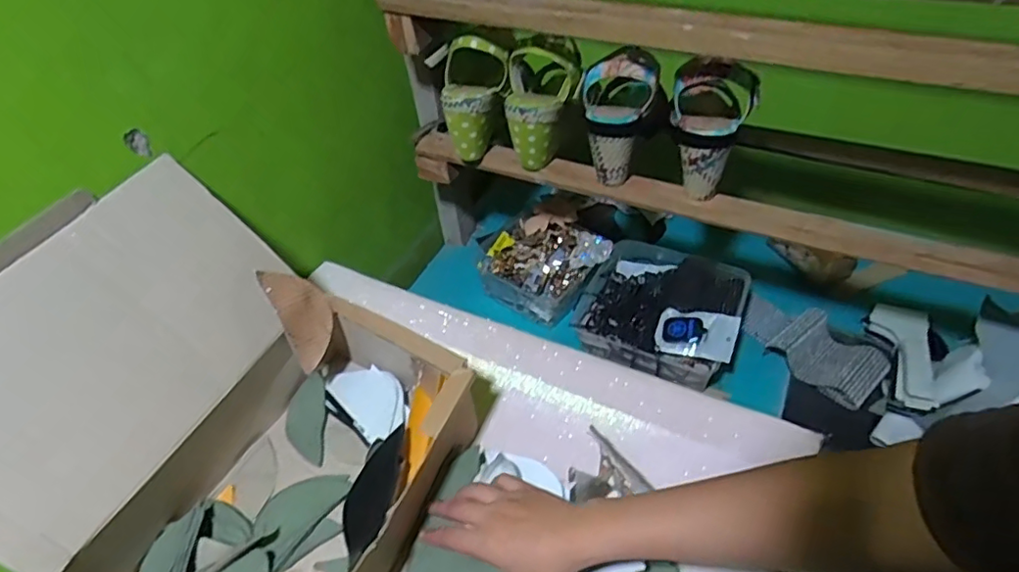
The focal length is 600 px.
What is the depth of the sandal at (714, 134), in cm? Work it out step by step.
Edges: (748, 68), (688, 196)
True span ~ 14.9 cm
Span in the image = sqrt((748 - 688)**2 + (196 - 68)**2) = 141 px
Depth = focal length * true span / span in the image = 600 * 14.9 / 141 = 63.4 cm
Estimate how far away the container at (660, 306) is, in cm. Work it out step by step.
Edges: (585, 287), (739, 339)
True span ~ 22.1 cm
Span in the image = sqrt((739 - 585)**2 + (339 - 287)**2) = 163 px
Depth = focal length * true span / span in the image = 600 * 22.1 / 163 = 81.3 cm
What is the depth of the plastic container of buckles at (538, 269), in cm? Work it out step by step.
Edges: (488, 243), (581, 290)
True span ~ 15.7 cm
Span in the image = sqrt((581 - 488)**2 + (290 - 243)**2) = 104 px
Depth = focal length * true span / span in the image = 600 * 15.7 / 104 = 90.6 cm
